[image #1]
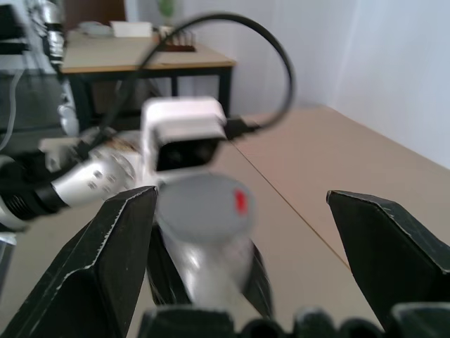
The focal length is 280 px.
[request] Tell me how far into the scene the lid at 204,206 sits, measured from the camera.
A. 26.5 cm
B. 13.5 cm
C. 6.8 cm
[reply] B
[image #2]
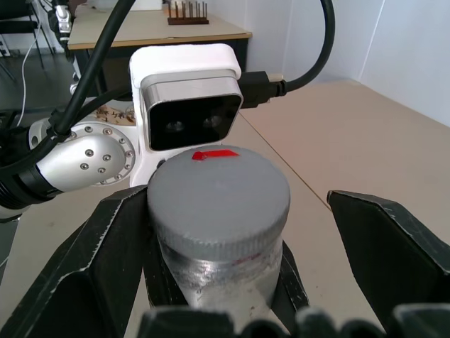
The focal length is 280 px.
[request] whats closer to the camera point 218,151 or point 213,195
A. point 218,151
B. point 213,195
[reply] B
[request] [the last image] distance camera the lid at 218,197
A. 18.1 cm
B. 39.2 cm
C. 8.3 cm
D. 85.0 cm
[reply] C
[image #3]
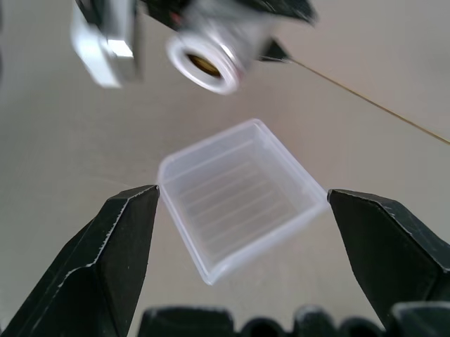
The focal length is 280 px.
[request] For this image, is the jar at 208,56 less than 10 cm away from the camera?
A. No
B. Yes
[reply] A
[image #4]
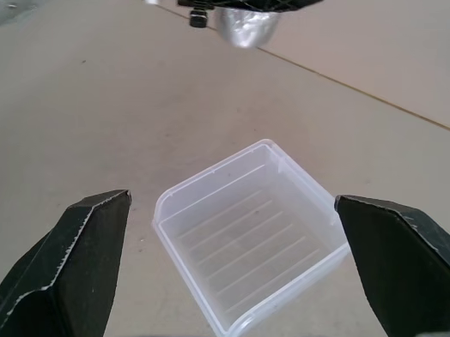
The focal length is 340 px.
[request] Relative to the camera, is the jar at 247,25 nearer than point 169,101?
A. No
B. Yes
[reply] B
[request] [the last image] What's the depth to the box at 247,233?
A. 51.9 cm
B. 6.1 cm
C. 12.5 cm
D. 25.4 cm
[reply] D
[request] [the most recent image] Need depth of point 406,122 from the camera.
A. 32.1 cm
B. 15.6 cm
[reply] A
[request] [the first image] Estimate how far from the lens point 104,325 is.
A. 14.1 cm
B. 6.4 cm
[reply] B
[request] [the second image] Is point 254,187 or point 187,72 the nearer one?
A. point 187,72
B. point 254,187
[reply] B
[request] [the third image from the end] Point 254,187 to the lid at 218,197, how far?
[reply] 1.3 cm
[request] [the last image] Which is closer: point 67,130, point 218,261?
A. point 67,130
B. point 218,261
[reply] B
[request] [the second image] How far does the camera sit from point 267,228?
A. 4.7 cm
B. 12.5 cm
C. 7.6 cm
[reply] C
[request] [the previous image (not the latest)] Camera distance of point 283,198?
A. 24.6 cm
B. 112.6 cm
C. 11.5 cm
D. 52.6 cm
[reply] A
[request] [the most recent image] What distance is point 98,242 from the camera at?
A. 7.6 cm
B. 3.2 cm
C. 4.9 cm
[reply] A
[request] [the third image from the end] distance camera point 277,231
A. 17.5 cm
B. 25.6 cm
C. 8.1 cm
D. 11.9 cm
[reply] C
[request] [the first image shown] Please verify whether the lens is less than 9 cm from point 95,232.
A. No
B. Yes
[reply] B
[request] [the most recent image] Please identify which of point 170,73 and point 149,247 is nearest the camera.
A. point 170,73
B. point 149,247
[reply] B
